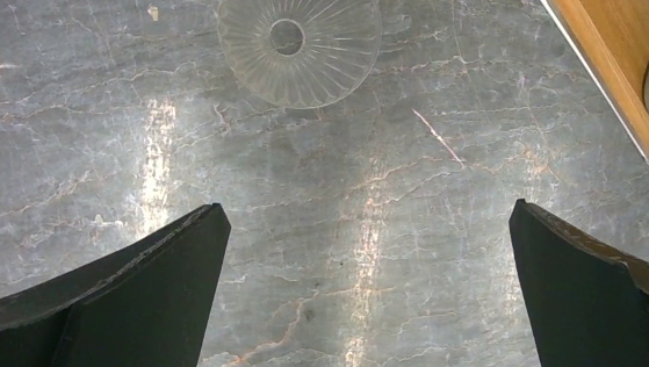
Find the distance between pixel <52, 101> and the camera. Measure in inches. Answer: 13.6 inches
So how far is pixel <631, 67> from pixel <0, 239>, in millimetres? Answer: 508 millimetres
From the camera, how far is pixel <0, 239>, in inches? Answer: 14.1 inches
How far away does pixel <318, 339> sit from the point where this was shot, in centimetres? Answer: 41.9 centimetres
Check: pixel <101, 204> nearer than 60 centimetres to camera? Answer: yes
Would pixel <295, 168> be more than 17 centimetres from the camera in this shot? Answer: yes
